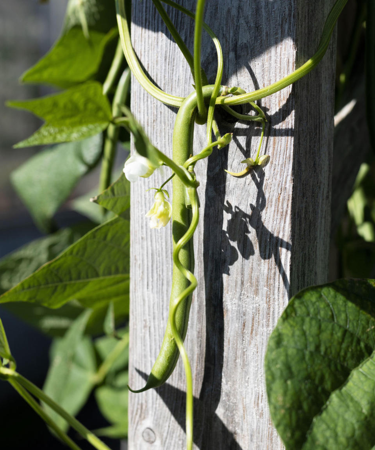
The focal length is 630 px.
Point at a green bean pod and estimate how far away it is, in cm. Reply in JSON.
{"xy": [179, 233], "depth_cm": 30.8}
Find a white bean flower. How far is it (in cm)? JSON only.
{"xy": [159, 211], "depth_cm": 30.2}
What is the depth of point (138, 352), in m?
0.38
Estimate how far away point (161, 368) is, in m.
0.31
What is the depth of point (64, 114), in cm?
42.6
